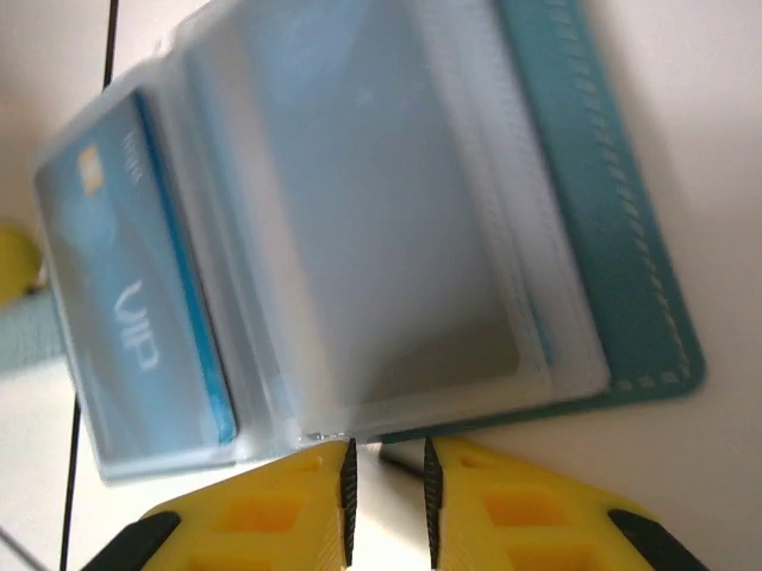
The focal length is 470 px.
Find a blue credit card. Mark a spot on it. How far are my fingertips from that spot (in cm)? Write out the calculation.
Where the fingertips would meet: at (390, 463), depth ≈ 9.3 cm
Blue credit card: at (147, 369), depth ≈ 11.6 cm
Ahead = object depth - fingertip depth = 11.6 - 9.3 = 2.3 cm
Right of the fingertips ≈ -6.0 cm
Down from the fingertips ≈ -1.5 cm
Straight-line distance = √(ahead² + right² + down²) = √(2.3² + (-6.0)² + (-1.5)²) = 6.6 cm
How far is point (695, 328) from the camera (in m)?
0.073
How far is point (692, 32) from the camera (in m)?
0.071
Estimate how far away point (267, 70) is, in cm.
9.7
